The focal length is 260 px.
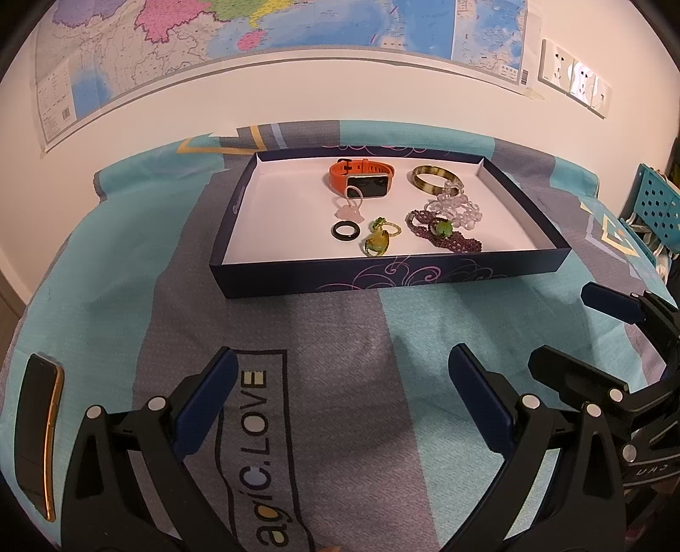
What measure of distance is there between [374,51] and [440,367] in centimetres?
37.1

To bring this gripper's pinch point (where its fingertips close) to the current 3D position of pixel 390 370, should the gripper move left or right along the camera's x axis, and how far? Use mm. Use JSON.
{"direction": "right", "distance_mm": 28}

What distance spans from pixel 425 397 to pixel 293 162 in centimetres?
27.0

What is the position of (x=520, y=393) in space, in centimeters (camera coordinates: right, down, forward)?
(11.1, 7.5, 12.2)

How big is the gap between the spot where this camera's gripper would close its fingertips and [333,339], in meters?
0.022

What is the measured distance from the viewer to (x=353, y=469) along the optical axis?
0.101m

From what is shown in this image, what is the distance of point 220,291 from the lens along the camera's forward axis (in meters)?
0.172

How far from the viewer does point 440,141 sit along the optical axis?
334mm

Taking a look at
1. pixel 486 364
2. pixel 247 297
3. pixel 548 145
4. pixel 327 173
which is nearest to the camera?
pixel 486 364

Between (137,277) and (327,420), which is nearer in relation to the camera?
(327,420)

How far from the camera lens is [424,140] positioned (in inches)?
13.10

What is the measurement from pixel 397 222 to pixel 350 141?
0.175 metres

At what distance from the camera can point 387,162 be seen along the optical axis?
292mm

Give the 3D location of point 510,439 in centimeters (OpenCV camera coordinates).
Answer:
(4.8, 4.7, 5.1)

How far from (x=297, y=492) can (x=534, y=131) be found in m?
0.574

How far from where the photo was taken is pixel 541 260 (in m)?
0.175

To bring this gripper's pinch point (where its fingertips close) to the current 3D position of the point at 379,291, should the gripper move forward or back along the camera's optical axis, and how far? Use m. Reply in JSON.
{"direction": "forward", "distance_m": 0.047}

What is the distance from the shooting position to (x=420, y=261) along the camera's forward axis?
0.160 metres

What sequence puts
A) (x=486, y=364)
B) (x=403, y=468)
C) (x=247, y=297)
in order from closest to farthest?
(x=403, y=468), (x=486, y=364), (x=247, y=297)

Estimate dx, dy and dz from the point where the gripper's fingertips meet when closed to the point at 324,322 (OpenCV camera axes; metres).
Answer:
(-0.011, -0.004, 0.029)

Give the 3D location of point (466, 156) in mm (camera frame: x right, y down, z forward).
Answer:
(165, -156, 292)

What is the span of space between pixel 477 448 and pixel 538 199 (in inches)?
13.11

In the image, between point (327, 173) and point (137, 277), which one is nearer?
point (137, 277)

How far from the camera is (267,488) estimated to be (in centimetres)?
8.9

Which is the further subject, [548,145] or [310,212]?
[548,145]

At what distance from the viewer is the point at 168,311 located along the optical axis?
15.7cm

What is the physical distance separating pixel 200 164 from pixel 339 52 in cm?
25.2
